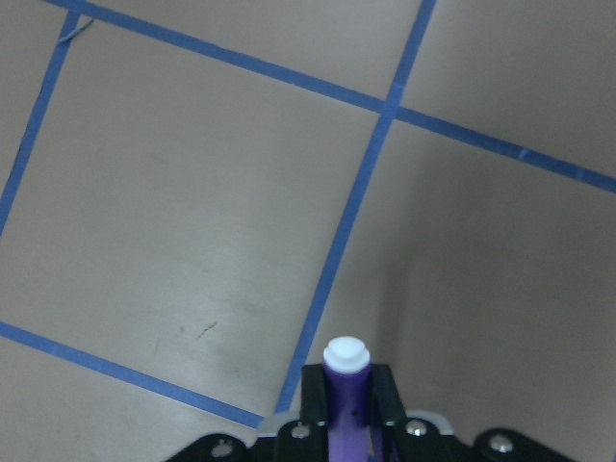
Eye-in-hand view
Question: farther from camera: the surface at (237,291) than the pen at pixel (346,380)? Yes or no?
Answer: Yes.

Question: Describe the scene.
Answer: A dark gripper at the bottom of the view holds a purple, stick-like object with a rounded white end. Beyond it is a plain greyish-beige surface divided into a grid by blue lines, with a few small dark marks on it.

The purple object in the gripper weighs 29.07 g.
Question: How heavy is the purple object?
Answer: 29.07 g

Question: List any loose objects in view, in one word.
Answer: Marker

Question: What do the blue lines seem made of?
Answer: Adhesive tape

